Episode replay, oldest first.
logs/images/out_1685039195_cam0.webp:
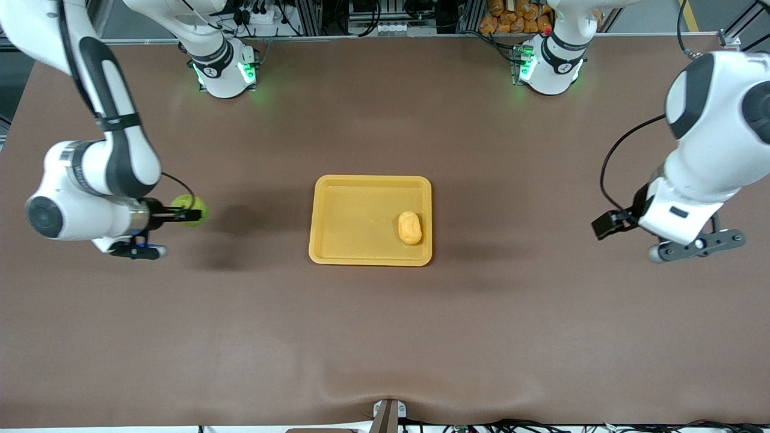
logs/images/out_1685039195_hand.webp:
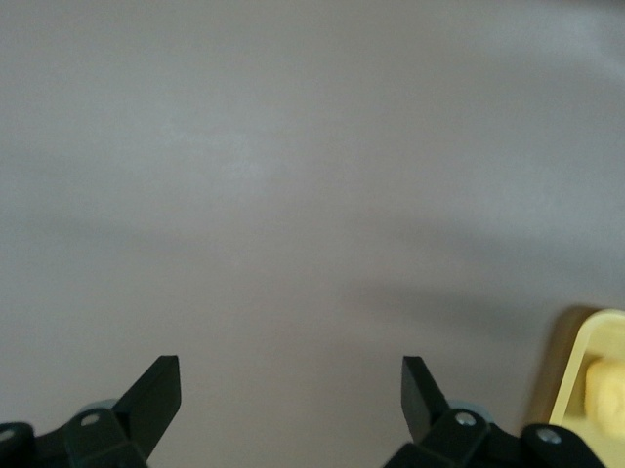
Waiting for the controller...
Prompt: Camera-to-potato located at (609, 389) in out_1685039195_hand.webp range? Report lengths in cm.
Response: 44.8 cm.

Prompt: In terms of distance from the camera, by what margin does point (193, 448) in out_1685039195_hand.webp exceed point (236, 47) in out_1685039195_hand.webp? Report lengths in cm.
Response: 6.9 cm.

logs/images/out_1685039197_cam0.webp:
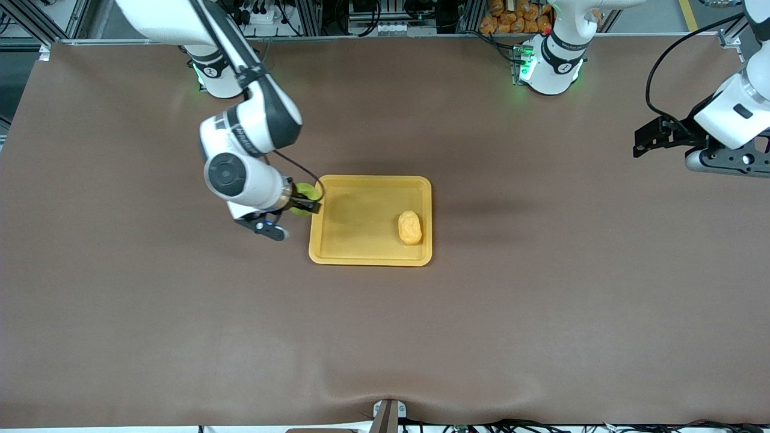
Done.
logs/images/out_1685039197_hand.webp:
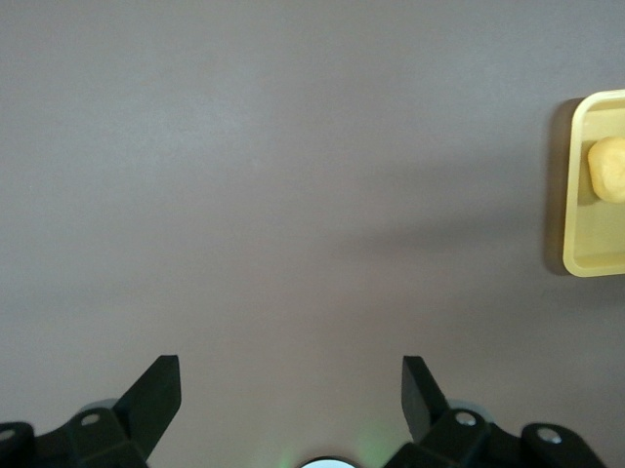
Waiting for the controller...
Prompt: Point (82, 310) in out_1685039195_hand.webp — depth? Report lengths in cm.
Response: 51.6 cm.

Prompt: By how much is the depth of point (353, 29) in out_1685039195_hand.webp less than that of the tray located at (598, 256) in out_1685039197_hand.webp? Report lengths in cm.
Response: 12.1 cm.

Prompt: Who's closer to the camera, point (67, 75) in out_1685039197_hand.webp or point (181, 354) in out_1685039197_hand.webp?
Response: Point (67, 75) in out_1685039197_hand.webp.

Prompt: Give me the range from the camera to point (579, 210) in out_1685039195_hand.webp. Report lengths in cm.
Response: 45.6 cm.

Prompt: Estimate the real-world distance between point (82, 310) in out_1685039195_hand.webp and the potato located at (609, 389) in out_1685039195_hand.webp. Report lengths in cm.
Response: 68.0 cm.

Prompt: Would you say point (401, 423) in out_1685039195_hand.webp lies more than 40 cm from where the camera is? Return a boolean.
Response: True

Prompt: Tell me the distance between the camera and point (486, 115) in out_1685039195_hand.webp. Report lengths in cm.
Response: 45.0 cm.

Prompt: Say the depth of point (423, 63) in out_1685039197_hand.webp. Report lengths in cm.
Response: 50.4 cm.

